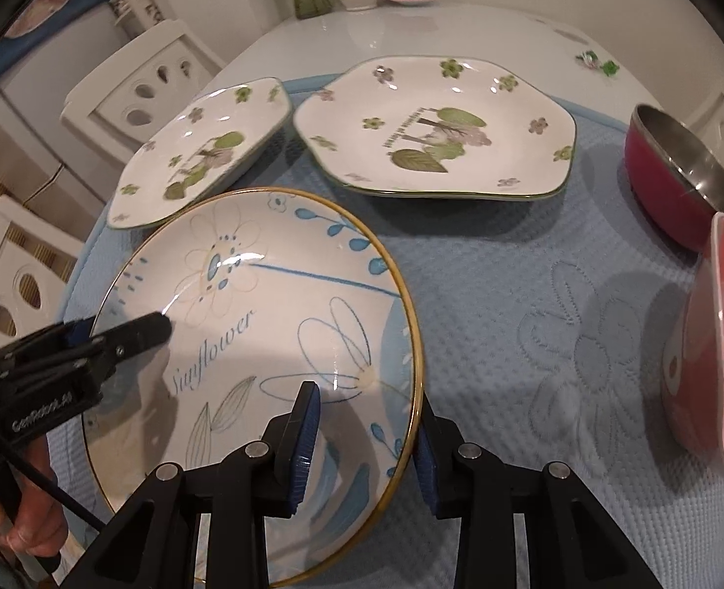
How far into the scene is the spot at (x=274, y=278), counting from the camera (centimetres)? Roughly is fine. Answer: Around 16 cm.
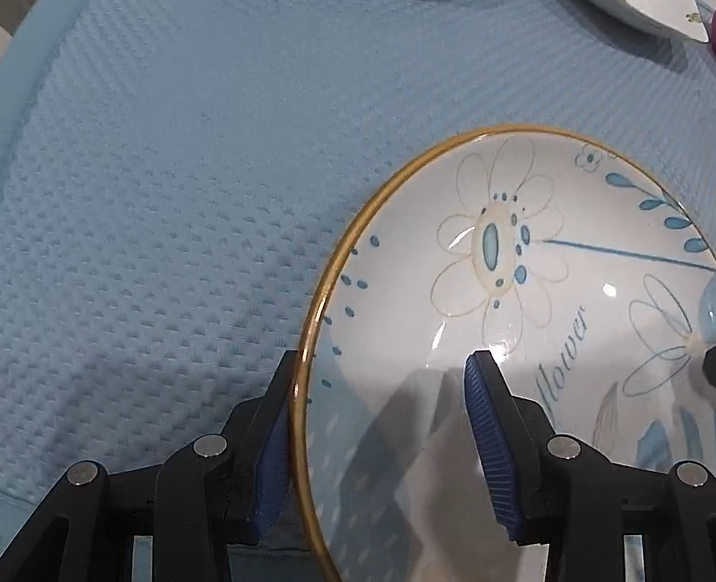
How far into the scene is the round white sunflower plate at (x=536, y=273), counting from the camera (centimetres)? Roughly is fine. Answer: Around 15 cm.
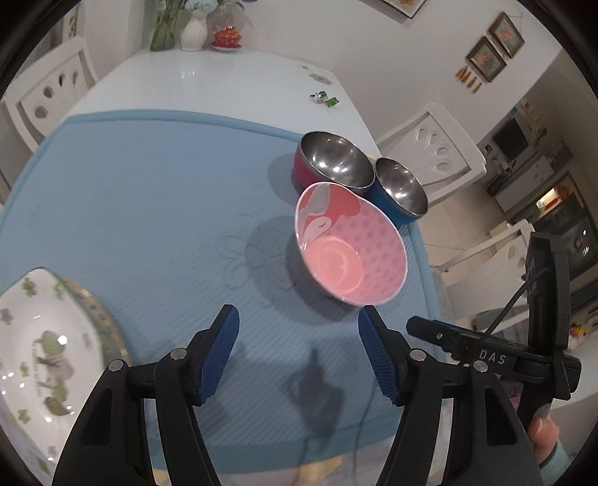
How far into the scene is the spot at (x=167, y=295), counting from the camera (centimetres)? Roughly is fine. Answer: Around 20 cm.
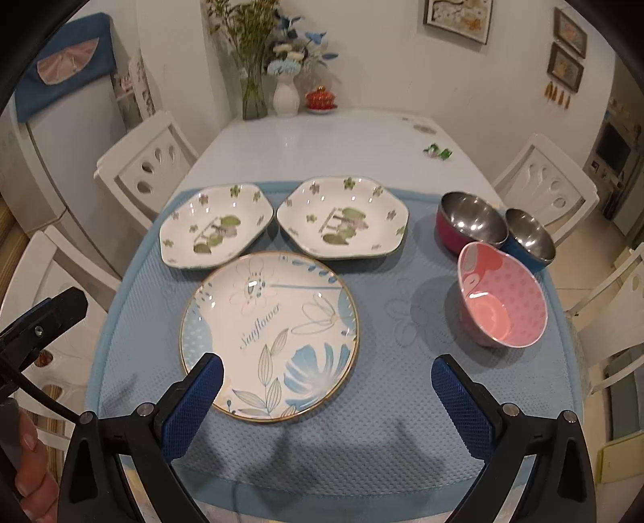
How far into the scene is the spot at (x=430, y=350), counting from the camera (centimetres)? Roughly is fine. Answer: Around 27 cm.
